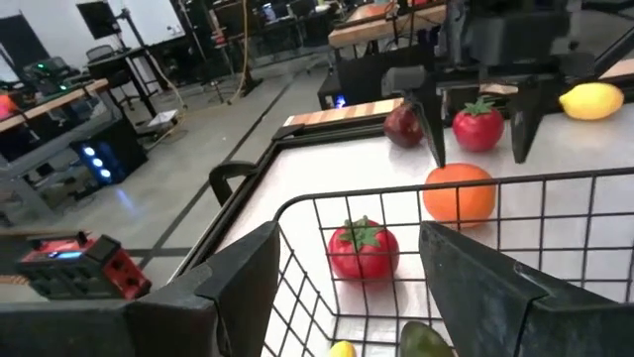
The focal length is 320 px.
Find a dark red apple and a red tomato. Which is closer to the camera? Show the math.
Dark red apple: at (401, 127), depth ≈ 51.6 cm
Red tomato: at (478, 122), depth ≈ 45.0 cm
Compare the depths: 45.0 < 51.6
Closer to the camera: red tomato
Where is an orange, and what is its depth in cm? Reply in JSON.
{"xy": [476, 196], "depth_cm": 33.0}
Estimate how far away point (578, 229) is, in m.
0.320
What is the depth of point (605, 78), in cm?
53.0
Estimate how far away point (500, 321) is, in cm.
6.6
